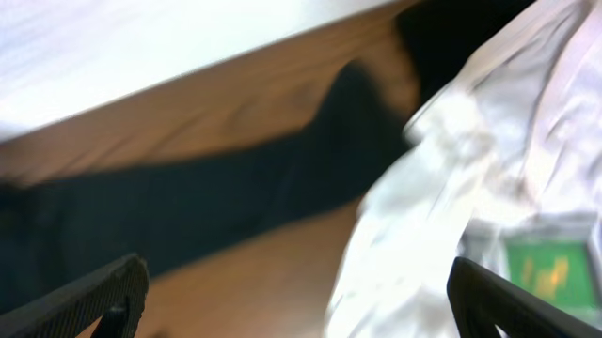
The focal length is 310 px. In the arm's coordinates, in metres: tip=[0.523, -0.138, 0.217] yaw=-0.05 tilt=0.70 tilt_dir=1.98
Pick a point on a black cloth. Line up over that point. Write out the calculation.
Black cloth: pixel (170, 211)
Where the gripper would land: (374, 244)
Gap right in the image ~ -0.257 m
Gap up in the image ~ 0.031 m
Image right, in the arm's axes = (cos(yaw), sin(yaw)) = (cos(-0.05), sin(-0.05)) = (0.999, -0.050)
Image up, in the arm's axes = (-sin(yaw), cos(yaw)) = (0.050, 0.999)
Move = gap right * image right + gap up * image up = -0.257 * (0.999, -0.050) + 0.031 * (0.050, 0.999) = (-0.255, 0.044) m
New position = tip + move = (0.523, -0.138) + (-0.255, 0.044) = (0.268, -0.094) m
Length of the move = sqrt((-0.255)**2 + 0.044**2) = 0.259 m
Lined up to begin with (within 0.02 m)? 0.259 >= 0.02, so no
